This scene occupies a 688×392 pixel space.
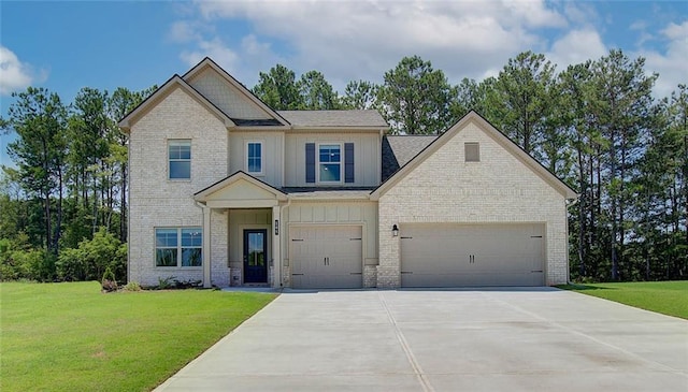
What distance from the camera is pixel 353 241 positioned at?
23281 millimetres

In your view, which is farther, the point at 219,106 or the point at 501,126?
the point at 501,126

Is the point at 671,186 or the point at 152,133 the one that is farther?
the point at 671,186

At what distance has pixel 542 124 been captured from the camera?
124ft

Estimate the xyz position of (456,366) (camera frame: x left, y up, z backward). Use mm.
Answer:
(-1640, -2496, -9250)

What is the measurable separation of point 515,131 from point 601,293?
20.6m

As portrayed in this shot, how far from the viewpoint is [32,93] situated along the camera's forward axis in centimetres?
4034

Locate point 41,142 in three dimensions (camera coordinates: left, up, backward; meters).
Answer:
(19.48, 3.46, -40.78)

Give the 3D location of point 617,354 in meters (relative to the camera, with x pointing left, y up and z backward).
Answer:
(-4.36, -2.53, -10.09)

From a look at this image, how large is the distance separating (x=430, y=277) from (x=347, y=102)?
24.7m

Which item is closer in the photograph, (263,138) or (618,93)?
(263,138)

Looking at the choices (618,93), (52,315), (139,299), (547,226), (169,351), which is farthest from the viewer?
(618,93)

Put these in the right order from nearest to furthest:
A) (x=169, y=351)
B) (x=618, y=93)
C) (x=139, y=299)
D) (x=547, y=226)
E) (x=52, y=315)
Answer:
1. (x=169, y=351)
2. (x=52, y=315)
3. (x=139, y=299)
4. (x=547, y=226)
5. (x=618, y=93)

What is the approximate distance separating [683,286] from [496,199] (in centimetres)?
729

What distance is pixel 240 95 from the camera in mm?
24969

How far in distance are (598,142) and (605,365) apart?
2932 cm

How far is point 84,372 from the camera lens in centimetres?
862

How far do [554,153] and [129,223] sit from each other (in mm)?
24977

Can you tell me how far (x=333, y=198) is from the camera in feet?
74.8

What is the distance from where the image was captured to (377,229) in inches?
907

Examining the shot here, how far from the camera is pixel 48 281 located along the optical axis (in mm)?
33250

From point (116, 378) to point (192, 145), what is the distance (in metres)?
16.4

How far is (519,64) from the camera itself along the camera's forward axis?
38719 millimetres
